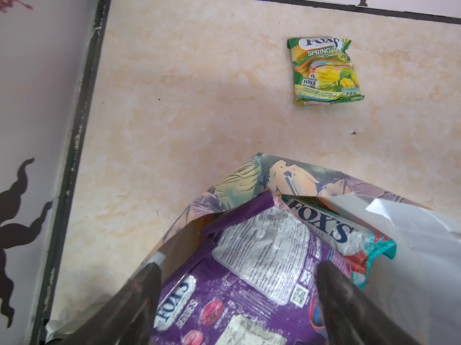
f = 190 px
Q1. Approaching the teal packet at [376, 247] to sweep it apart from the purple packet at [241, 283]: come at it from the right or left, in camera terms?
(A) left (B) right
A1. A

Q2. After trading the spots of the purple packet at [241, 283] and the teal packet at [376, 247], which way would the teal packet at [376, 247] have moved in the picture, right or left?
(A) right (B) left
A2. B

